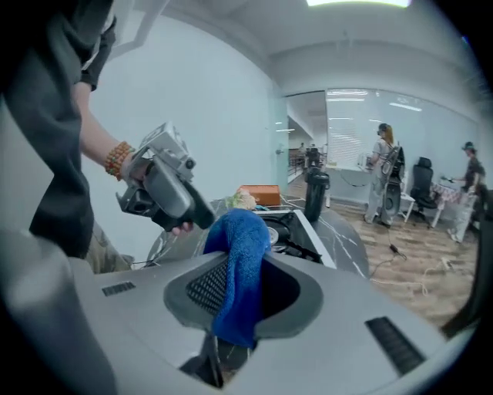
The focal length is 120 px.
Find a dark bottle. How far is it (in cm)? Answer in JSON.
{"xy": [315, 193], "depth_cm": 41.5}
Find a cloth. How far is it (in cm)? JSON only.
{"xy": [238, 262], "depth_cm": 8.4}
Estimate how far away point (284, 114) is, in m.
2.36
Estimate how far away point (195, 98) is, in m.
0.81
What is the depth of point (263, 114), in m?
1.75
